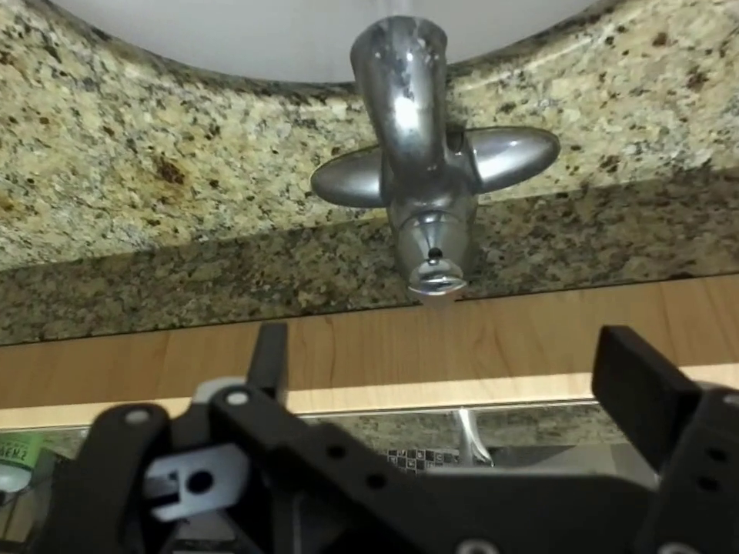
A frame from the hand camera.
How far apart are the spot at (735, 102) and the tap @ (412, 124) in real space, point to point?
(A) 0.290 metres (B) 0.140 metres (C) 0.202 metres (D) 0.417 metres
(C)

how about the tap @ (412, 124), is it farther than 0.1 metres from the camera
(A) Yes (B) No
(A)

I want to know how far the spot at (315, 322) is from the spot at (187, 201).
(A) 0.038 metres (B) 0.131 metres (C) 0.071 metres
(B)

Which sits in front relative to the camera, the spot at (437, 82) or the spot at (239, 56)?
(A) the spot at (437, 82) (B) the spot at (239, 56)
(A)

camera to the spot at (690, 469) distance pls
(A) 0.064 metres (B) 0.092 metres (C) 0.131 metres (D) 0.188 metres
(B)

